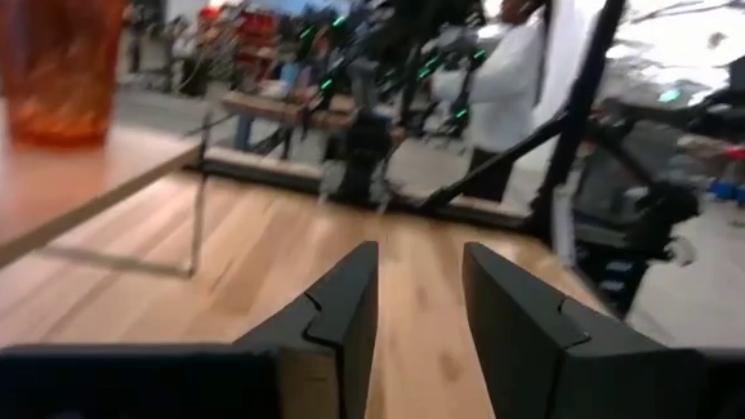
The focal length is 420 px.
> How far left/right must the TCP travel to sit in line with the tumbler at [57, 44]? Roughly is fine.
24 cm to the left
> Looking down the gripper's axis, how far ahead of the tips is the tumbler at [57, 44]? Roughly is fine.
20 cm
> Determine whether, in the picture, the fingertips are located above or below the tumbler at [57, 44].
below
